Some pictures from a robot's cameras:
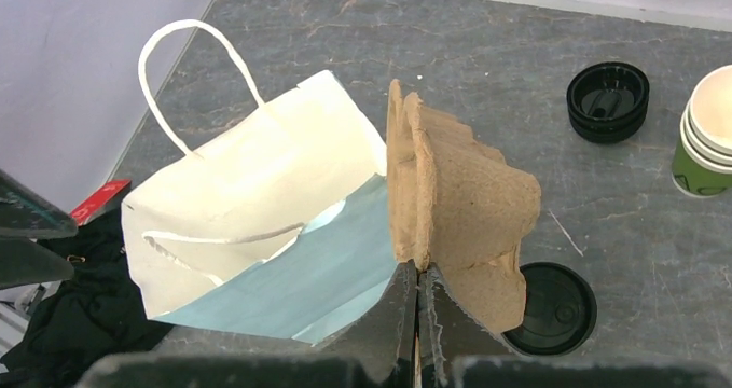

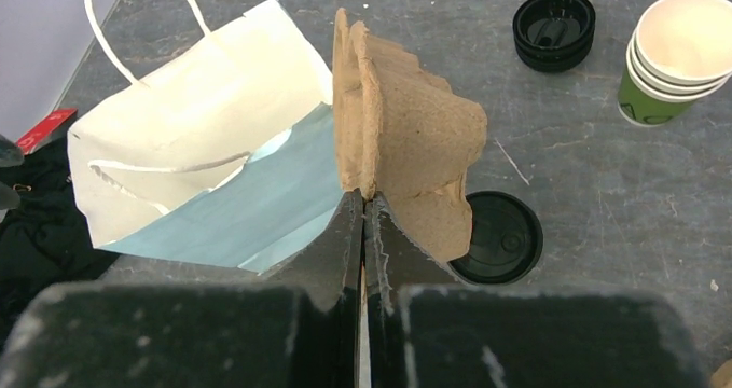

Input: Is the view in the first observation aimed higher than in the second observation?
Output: yes
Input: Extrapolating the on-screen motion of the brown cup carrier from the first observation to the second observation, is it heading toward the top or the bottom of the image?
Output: the top
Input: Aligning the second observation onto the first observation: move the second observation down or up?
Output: down
